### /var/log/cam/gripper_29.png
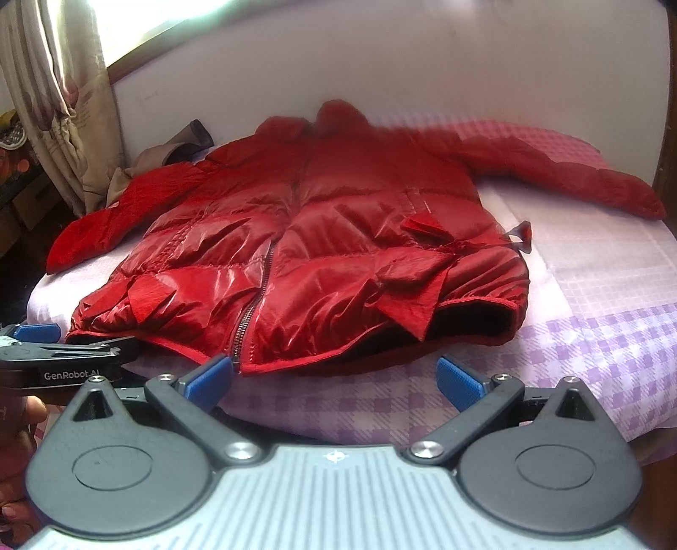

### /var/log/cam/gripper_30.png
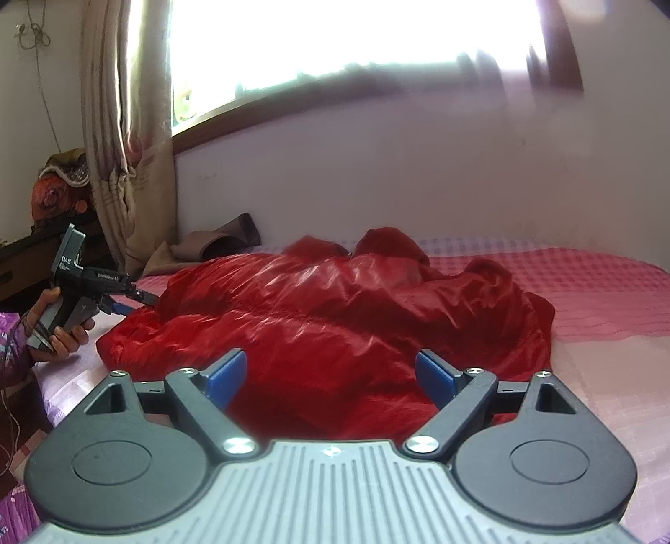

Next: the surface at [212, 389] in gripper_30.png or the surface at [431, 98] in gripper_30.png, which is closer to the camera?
surface at [212, 389] in gripper_30.png
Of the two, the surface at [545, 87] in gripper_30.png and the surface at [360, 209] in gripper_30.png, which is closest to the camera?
surface at [545, 87] in gripper_30.png
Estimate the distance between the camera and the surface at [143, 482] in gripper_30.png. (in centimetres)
3.9
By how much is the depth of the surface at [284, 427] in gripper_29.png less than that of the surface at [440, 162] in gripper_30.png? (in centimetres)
32.1
